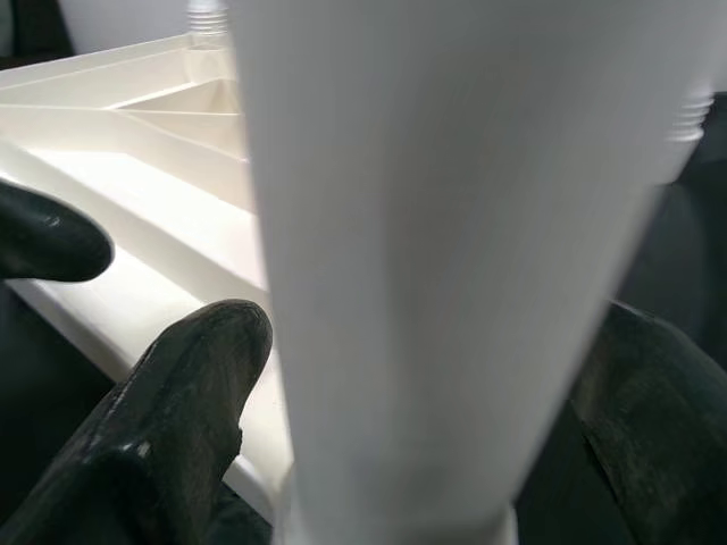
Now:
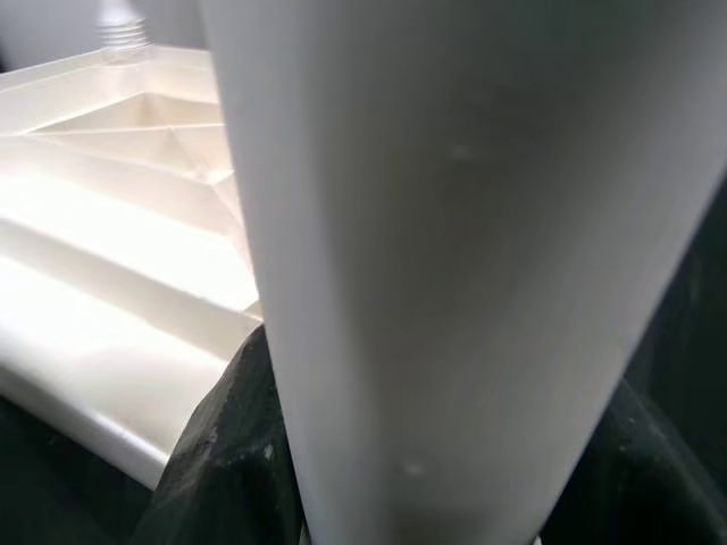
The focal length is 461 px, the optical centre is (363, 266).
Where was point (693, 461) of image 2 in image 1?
on the gripper
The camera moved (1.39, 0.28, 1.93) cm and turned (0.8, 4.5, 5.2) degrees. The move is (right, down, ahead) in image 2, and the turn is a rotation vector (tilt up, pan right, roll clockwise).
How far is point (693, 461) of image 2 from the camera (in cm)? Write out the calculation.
Match in image 1: it moves with the camera, so can't triangulate
Depth by eye ≈ 5.7 cm
